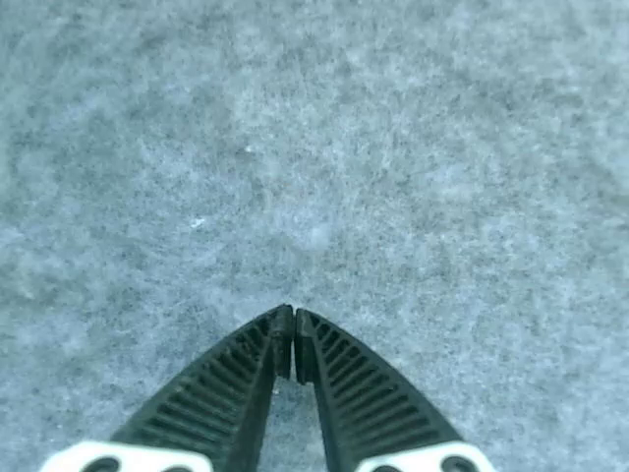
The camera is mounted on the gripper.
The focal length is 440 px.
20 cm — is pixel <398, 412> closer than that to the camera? Yes
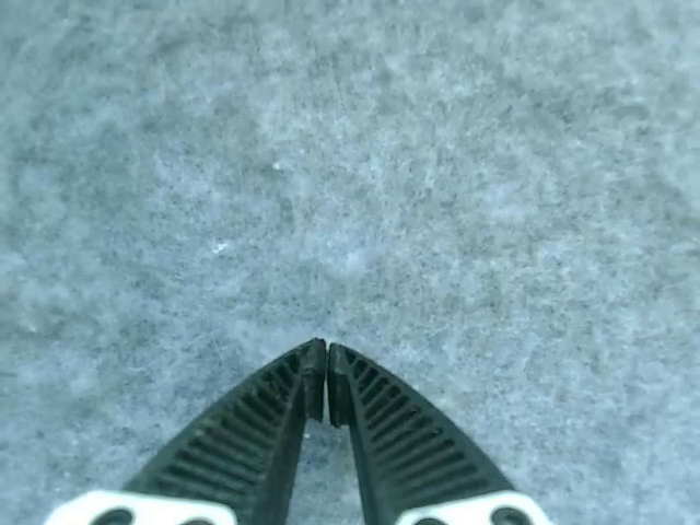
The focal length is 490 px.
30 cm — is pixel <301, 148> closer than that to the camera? Yes
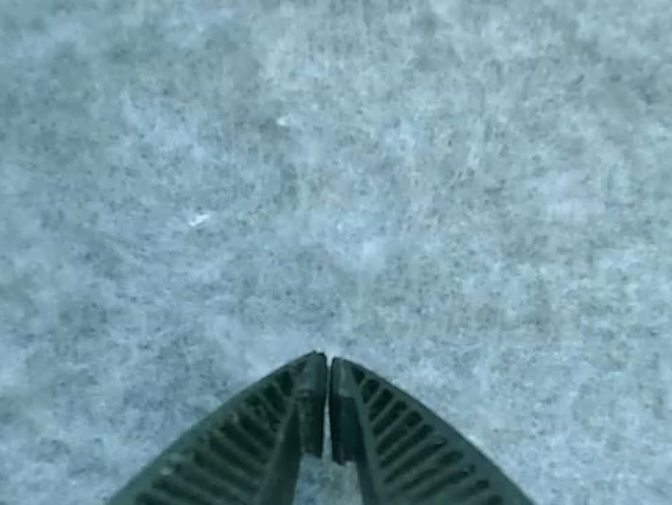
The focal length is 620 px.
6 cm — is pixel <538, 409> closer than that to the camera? No
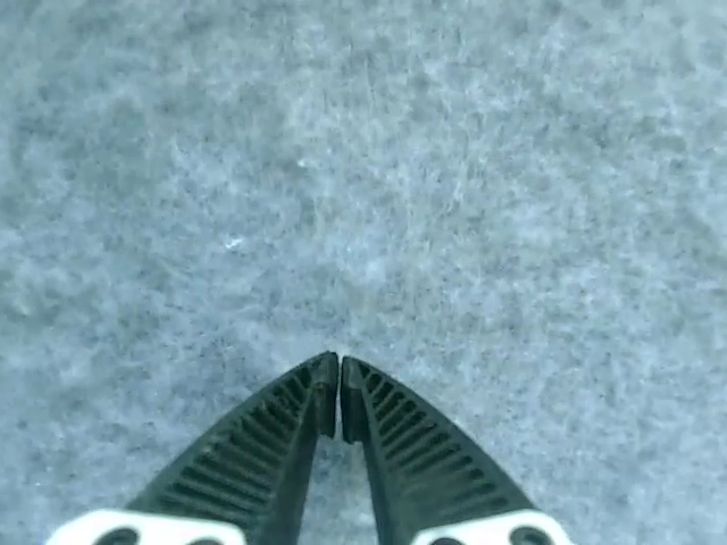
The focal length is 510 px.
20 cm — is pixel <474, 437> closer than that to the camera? Yes
